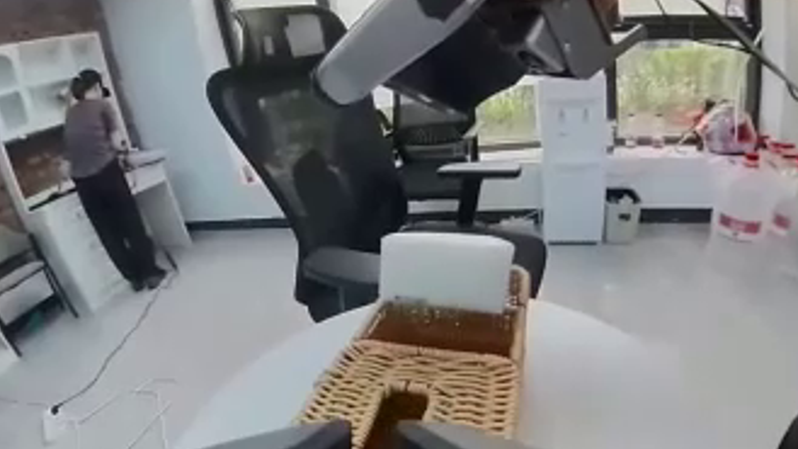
How wide should I open the fingers to get around the white panel?
a: 5.9 cm
b: 13.0 cm
c: 2.7 cm
a
What's the distance to the box from the camera position?
a: 34.3 cm
b: 22.3 cm
c: 52.6 cm
d: 80.6 cm
b
what's the real distance the white panel @ [449, 268] to the box @ [418, 394]
a: 3.3 cm
b: 18.1 cm
c: 10.2 cm
d: 5.8 cm
c
So how far away from us is the white panel in this picture?
a: 28.2 cm
b: 45.0 cm
a
What's your best estimate of how long the white panel is?
a: 2.2 cm
b: 10.8 cm
c: 1.0 cm
d: 4.9 cm
b
